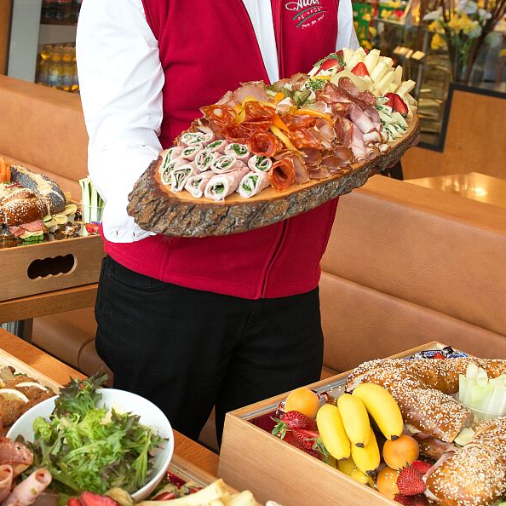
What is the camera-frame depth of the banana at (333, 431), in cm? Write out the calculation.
Edges: (322, 405), (342, 459)
True size across the line of sight ≈ 9.1 cm
Size in pixels = sqrt((342 - 322)^2 + (459 - 405)^2) = 58 px
Focal length ≈ 960 px
Depth = focal length * true size / size in pixels = 960 * 9.1 / 58 = 150.6 cm
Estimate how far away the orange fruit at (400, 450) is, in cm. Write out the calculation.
Edges: (381, 452), (419, 452)
True size across the line of sight ≈ 5.8 cm
Size in pixels = 419 - 381 = 38 px
Depth = focal length * true size / size in pixels = 960 * 5.8 / 38 = 146.5 cm
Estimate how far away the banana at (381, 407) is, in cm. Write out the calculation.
Edges: (361, 383), (401, 435)
True size across the line of sight ≈ 10.6 cm
Size in pixels = sqrt((401 - 361)^2 + (435 - 383)^2) = 66 px
Depth = focal length * true size / size in pixels = 960 * 10.6 / 66 = 154.2 cm
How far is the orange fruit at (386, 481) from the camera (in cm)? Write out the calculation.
Edges: (388, 467), (388, 498)
True size across the line of sight ≈ 4.7 cm
Size in pixels = 498 - 467 = 31 px
Depth = focal length * true size / size in pixels = 960 * 4.7 / 31 = 145.5 cm
